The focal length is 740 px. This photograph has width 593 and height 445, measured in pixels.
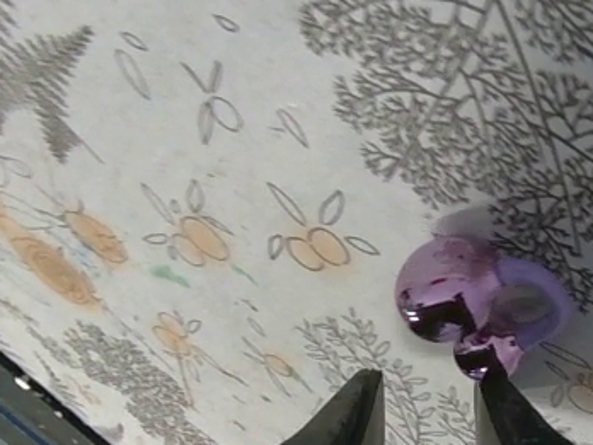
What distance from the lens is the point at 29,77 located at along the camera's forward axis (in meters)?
0.170

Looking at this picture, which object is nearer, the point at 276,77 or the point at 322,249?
the point at 276,77

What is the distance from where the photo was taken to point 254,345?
196 millimetres

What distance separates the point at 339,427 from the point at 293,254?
5.7 cm

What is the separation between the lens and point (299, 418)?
0.210 meters

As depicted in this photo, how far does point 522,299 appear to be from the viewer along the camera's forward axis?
12.0cm

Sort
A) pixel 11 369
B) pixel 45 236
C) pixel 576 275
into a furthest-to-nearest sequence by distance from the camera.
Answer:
pixel 11 369 > pixel 45 236 > pixel 576 275

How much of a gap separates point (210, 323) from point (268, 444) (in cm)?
5.9

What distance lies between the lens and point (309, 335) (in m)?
0.175

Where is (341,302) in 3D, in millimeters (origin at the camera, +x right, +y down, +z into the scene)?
(10, 17, 158)

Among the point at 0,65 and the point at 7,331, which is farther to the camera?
the point at 7,331

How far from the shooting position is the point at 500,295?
120 millimetres

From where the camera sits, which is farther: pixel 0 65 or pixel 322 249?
pixel 0 65

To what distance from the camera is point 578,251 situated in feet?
0.360

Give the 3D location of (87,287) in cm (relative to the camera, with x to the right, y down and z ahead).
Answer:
(-6.0, 2.0, 23.2)

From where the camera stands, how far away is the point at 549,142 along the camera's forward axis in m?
0.101

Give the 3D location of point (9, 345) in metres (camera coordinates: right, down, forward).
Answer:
(-0.115, 0.051, 0.321)

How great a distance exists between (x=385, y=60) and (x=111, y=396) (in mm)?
220

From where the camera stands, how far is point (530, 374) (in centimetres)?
13.6

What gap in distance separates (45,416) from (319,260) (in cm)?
26.3

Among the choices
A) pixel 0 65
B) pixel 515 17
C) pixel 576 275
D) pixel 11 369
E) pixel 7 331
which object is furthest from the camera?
pixel 11 369

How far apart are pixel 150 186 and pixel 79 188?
2.9 centimetres
